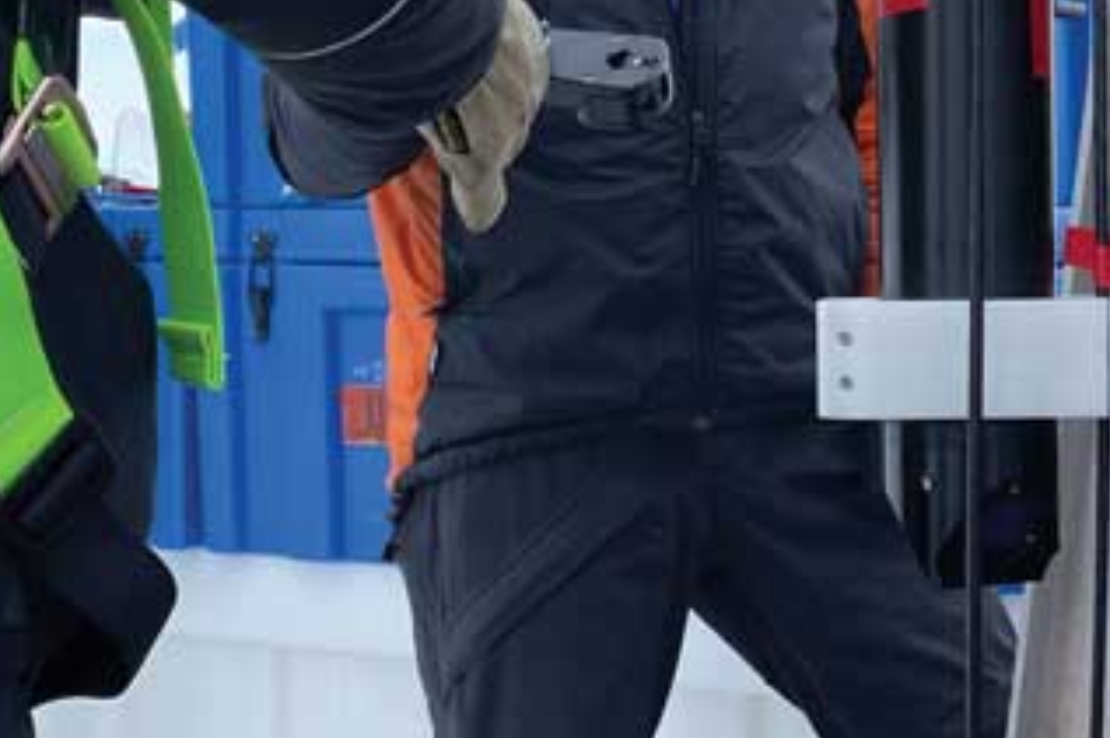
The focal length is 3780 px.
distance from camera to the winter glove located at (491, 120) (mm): 2540
